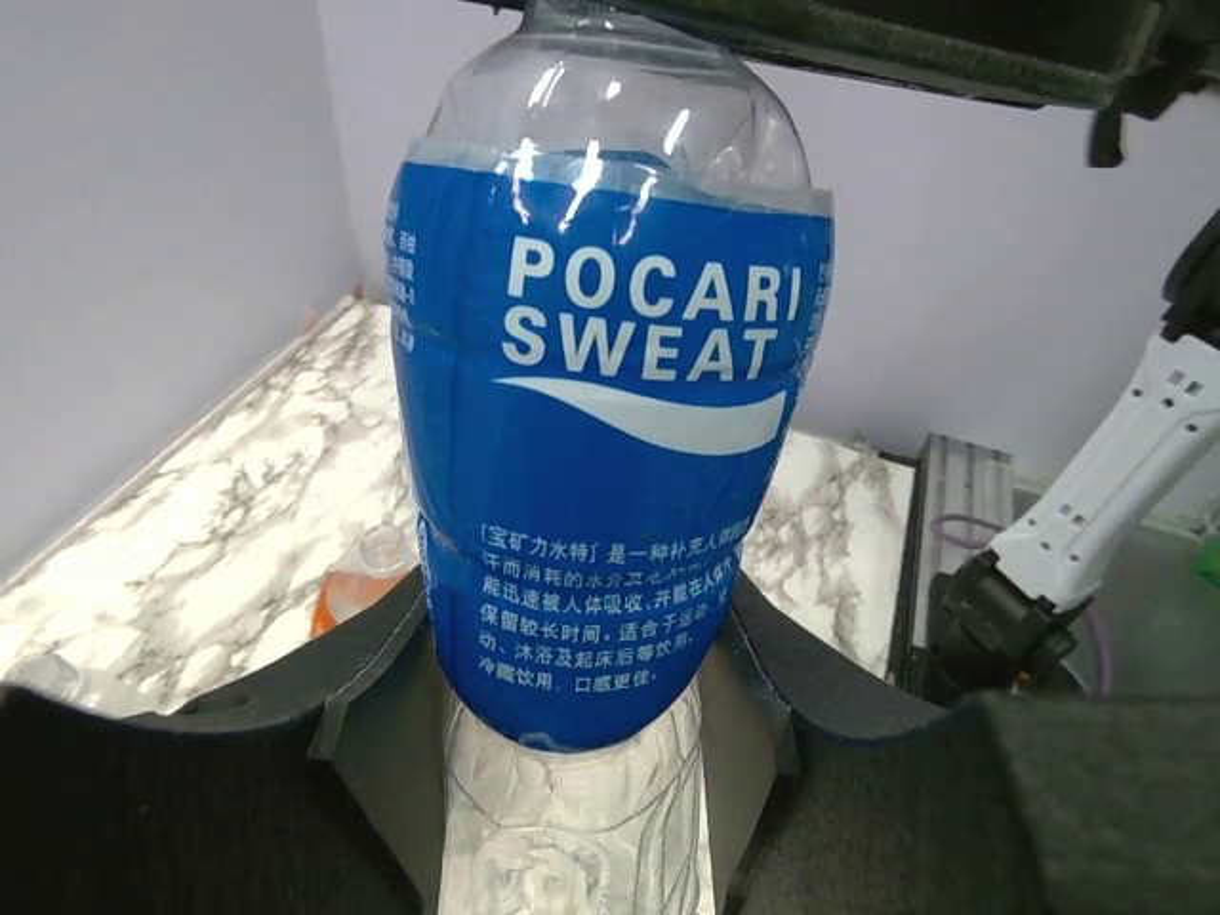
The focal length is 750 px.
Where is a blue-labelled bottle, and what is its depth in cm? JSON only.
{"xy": [607, 227], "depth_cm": 7.4}
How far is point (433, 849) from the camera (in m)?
0.108
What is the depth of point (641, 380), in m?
0.079
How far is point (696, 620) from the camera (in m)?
0.100
